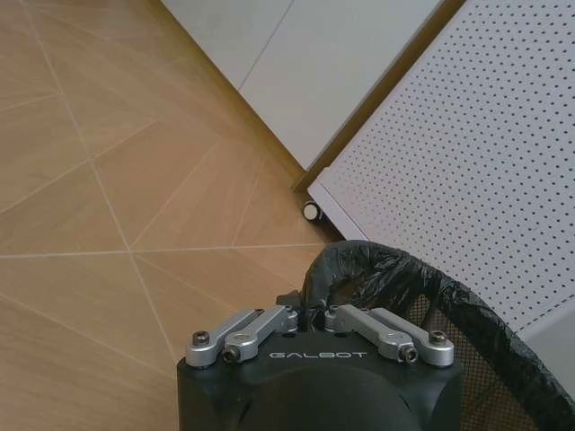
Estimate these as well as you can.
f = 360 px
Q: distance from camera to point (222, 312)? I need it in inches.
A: 20.9 inches, roughly.
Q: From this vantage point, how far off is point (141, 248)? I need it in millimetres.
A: Approximately 530 millimetres.
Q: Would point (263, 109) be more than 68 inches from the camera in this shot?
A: No.
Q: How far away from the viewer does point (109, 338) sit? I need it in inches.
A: Close to 15.9 inches.
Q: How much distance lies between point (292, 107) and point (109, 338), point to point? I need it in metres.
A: approx 0.805 metres
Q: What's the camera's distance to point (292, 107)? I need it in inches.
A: I'd say 40.3 inches.
